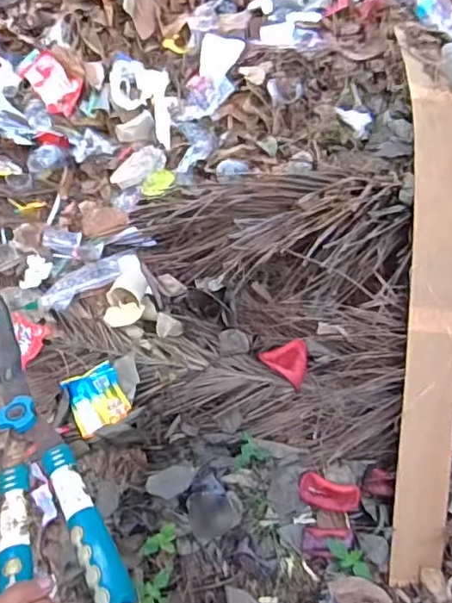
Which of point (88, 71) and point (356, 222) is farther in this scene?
point (88, 71)

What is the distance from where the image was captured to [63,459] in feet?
1.91

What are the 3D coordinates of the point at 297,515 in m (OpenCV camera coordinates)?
(0.166, 0.498, 1.299)

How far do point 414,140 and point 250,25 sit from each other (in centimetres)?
69.5

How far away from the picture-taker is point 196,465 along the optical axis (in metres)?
1.31

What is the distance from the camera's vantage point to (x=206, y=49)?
5.614ft

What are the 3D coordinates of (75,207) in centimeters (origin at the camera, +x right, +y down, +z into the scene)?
(-42.9, -26.7, 163.8)

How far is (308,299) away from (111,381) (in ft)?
1.84

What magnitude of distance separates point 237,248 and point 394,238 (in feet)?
1.31

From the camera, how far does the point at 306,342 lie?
1.45 metres

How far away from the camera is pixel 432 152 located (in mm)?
1419

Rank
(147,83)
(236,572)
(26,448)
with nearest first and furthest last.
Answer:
(26,448)
(236,572)
(147,83)

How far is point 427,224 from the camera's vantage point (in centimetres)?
136.0

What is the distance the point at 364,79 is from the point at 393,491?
1.15m

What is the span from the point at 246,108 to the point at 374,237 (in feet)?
1.84

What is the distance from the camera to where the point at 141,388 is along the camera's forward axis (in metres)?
1.39

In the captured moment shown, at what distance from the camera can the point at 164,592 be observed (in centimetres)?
118.9

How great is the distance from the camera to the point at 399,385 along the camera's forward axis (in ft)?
4.38

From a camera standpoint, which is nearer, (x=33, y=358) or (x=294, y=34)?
(x=33, y=358)

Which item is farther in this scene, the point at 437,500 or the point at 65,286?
the point at 65,286

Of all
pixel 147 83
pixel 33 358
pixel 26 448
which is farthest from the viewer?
pixel 147 83

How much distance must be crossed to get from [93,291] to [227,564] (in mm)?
774

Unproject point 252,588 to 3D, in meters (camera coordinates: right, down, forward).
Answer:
(0.059, 0.639, 1.235)
